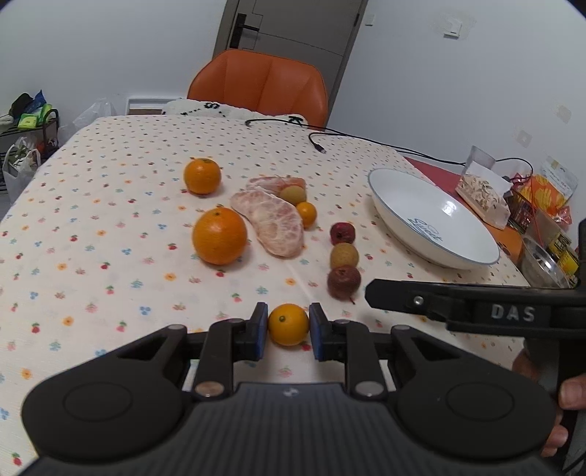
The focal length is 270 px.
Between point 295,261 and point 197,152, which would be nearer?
point 295,261

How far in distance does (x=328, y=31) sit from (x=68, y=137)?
1723 mm

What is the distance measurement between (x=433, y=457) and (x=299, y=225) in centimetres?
20.5

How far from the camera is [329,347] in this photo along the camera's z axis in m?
0.098

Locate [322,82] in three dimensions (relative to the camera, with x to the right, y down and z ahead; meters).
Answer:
(0.110, -0.556, 0.813)

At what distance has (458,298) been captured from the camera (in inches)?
4.32

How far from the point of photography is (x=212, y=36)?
1209mm

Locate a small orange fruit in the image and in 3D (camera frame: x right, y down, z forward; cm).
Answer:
[307,213], at (1.6, -2.9, 25.5)

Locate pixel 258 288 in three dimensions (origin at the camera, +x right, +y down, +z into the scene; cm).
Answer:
(-2.3, 3.1, 19.1)

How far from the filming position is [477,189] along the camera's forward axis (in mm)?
501

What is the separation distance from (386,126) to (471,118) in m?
0.531

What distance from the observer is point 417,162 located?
0.671 metres

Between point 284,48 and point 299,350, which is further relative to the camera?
point 284,48

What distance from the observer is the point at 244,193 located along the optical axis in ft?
0.850

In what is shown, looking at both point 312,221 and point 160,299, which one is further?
point 312,221

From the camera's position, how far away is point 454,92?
34.48 inches

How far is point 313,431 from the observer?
4.7 centimetres

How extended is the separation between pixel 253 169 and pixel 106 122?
12.46 inches
